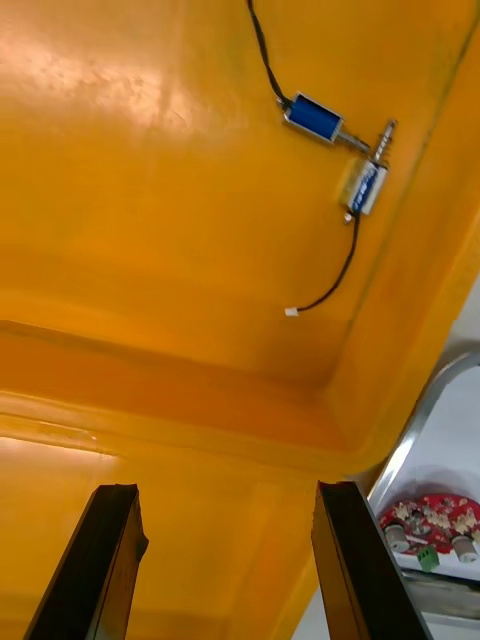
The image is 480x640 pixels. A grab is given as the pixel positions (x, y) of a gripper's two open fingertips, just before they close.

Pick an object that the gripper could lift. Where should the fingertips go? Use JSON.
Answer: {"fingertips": [[292, 151], [325, 83]]}

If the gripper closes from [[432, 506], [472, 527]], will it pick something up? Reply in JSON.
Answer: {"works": false, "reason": "misses"}

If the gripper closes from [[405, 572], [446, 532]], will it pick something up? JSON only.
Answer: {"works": false, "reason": "blocked"}

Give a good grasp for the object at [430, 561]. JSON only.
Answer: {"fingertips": [[403, 547], [445, 558]]}

